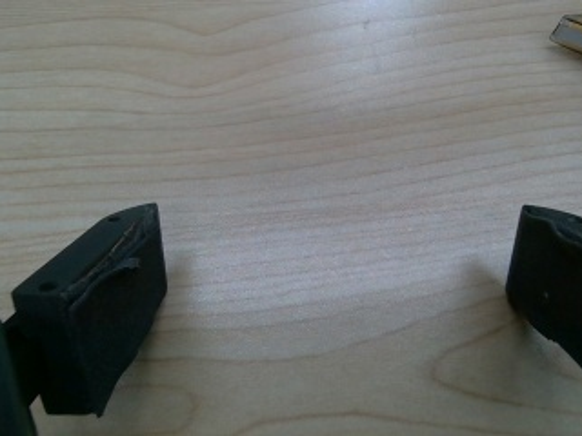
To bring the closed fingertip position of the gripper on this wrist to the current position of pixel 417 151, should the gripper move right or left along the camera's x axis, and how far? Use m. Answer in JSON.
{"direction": "right", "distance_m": 0.026}

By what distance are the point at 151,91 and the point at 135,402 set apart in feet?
0.309

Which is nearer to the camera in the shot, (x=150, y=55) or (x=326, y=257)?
(x=326, y=257)

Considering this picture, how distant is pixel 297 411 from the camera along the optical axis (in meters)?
0.090

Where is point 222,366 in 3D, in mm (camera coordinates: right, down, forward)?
(-16, 36, 95)

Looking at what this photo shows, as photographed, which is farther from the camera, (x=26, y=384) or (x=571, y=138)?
(x=571, y=138)

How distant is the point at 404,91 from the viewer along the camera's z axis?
12.8cm

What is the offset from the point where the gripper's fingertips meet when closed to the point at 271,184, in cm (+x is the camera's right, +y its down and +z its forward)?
(-1.7, -1.6, 0.3)

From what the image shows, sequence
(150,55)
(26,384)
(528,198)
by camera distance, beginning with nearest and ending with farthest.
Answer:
1. (26,384)
2. (528,198)
3. (150,55)

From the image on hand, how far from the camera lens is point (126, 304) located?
73 millimetres

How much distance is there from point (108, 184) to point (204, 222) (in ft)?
0.107

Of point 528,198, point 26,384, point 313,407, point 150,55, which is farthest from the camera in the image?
point 150,55

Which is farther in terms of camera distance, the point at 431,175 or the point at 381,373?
the point at 431,175

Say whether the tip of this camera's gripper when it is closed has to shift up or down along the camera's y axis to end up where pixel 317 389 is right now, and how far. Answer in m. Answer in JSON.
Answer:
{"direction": "down", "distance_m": 0.034}

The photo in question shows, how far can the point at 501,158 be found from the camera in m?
0.116

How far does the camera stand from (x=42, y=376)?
0.062 meters

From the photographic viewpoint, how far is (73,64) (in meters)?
0.137

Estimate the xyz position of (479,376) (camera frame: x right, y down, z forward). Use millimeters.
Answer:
(45, 38, 92)

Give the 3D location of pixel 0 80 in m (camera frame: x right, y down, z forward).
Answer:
(-0.100, -0.047, 0.135)

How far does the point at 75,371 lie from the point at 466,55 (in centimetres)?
14.5

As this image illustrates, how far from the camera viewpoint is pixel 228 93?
0.426 ft

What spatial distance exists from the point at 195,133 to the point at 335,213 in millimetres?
51

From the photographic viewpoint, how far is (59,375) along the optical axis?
62 millimetres

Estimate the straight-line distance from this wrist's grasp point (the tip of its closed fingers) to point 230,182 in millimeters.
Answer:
34

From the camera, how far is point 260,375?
3.68 inches

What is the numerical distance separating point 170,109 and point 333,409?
3.95 inches

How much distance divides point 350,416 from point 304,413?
0.010 meters
